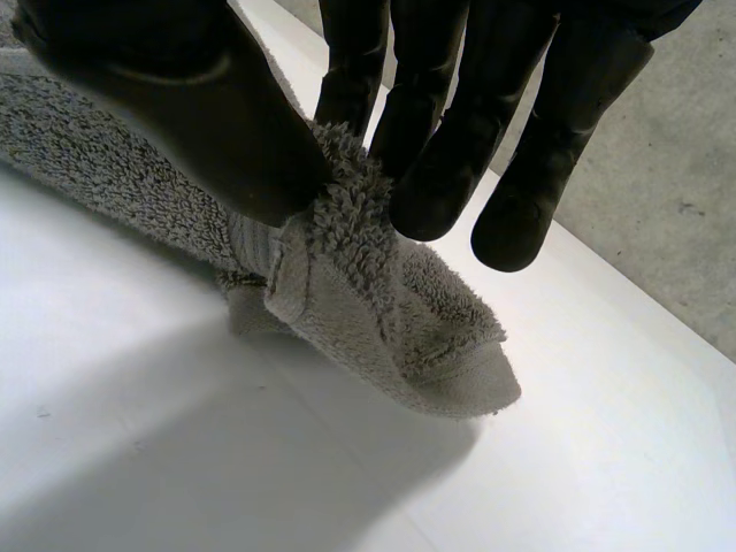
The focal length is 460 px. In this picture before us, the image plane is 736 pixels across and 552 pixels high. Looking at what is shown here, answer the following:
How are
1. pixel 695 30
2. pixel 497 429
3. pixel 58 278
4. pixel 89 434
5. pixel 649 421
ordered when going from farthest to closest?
1. pixel 695 30
2. pixel 649 421
3. pixel 497 429
4. pixel 58 278
5. pixel 89 434

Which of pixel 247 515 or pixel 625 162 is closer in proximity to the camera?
pixel 247 515

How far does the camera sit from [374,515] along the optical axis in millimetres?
143

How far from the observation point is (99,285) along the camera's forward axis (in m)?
0.151

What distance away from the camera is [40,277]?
0.469 ft

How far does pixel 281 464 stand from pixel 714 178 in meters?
0.597

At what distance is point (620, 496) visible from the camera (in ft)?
0.708

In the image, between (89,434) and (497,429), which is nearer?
(89,434)

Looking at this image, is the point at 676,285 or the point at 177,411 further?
the point at 676,285

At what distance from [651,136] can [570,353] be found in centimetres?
38.1

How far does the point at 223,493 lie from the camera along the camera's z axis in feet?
0.409

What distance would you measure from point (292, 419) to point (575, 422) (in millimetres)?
167

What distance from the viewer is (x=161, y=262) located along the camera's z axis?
0.569 ft

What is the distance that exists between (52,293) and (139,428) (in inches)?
2.10

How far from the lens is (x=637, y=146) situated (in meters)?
0.548

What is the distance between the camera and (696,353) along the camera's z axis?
0.478m

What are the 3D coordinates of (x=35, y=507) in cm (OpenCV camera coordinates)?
(-7.5, 5.4, 10.3)

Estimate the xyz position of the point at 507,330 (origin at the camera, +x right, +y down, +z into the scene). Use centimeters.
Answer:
(8.9, 3.6, 28.2)

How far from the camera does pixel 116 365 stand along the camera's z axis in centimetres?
13.5

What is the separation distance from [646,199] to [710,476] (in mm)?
379

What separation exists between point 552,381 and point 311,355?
6.34 inches

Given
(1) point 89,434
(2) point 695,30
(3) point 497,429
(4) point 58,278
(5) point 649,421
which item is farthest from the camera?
(2) point 695,30

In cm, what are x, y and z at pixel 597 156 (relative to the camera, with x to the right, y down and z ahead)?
(29.7, -14.7, 57.3)
